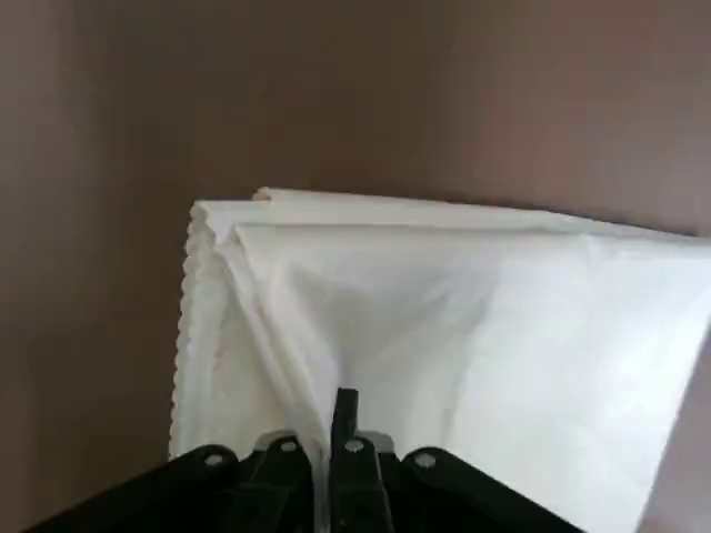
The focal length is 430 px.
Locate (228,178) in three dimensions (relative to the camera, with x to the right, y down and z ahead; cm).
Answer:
(-4.5, -3.3, 15.0)

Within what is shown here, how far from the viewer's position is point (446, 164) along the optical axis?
0.19m

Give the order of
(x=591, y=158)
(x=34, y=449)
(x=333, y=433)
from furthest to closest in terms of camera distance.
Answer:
(x=591, y=158)
(x=34, y=449)
(x=333, y=433)

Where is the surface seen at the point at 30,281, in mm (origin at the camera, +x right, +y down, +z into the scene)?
(-100, 3, 131)

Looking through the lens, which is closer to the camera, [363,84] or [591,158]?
[363,84]

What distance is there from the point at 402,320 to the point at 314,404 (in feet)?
0.18

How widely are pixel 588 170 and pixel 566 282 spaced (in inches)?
2.56

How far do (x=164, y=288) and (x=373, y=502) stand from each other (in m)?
0.11

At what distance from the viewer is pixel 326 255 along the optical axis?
16.3 centimetres

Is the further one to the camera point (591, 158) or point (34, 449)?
point (591, 158)

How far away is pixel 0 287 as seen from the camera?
12.7cm

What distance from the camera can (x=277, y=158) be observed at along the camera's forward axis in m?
0.16

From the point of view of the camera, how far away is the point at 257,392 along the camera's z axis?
0.527 feet

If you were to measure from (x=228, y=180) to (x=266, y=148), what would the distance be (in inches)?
0.70

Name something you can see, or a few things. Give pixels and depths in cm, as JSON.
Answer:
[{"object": "tablecloth", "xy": [444, 310], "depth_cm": 19.3}]

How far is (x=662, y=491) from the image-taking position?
0.924ft

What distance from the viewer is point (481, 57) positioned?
185mm

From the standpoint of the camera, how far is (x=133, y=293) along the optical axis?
0.482ft
